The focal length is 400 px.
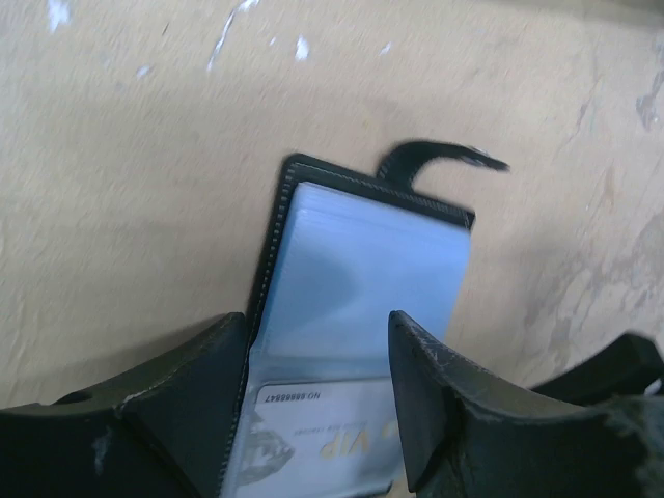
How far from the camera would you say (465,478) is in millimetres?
64

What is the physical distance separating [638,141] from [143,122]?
12.61 inches

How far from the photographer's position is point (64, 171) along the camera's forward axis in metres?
0.112

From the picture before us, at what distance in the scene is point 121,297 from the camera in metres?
0.128

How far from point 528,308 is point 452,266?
9.8 centimetres

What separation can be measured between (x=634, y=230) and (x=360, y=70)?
0.281 meters

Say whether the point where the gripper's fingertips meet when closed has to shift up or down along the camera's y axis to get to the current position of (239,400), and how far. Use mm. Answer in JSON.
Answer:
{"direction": "down", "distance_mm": 32}

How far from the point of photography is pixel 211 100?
12.8 centimetres

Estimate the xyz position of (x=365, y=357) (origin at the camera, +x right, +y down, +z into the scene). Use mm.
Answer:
(13, 46, 178)

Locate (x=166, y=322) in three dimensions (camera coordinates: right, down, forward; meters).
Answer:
(-0.059, 0.024, 0.138)

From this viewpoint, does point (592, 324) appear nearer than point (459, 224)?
No

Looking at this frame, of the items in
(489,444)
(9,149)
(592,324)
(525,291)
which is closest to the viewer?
(489,444)

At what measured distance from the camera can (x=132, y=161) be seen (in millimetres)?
121

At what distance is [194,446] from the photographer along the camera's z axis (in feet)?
0.301

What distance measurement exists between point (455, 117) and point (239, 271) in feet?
0.394

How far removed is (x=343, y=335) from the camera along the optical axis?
0.170 m

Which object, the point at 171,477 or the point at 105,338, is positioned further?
the point at 105,338

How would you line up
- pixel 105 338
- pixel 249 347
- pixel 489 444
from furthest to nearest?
1. pixel 249 347
2. pixel 105 338
3. pixel 489 444

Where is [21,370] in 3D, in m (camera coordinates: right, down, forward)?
(-0.094, 0.035, 0.118)

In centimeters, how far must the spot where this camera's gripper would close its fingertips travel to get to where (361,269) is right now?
3.1

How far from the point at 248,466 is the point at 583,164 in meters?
0.255

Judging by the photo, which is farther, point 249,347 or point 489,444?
point 249,347

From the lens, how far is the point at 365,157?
16.5 cm

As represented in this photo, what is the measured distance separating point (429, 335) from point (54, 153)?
11.6 centimetres

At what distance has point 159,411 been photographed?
0.240 feet

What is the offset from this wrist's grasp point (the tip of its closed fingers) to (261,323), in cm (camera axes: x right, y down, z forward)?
(-2.0, 0.2, 0.5)

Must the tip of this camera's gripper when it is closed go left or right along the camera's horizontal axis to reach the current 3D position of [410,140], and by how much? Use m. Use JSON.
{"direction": "right", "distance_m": 0.040}
